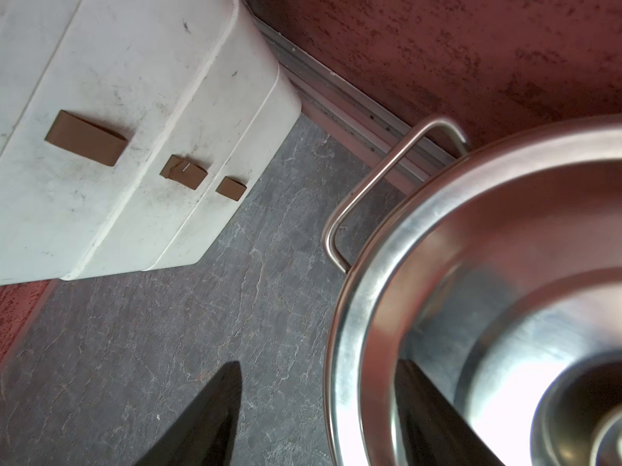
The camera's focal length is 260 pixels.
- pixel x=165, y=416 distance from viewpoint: 38.5 centimetres
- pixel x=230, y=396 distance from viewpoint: 8.1 centimetres
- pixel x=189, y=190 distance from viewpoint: 26.6 centimetres
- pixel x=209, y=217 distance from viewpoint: 32.4 centimetres
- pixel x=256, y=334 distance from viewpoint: 34.9 centimetres
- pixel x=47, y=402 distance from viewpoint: 44.9 centimetres
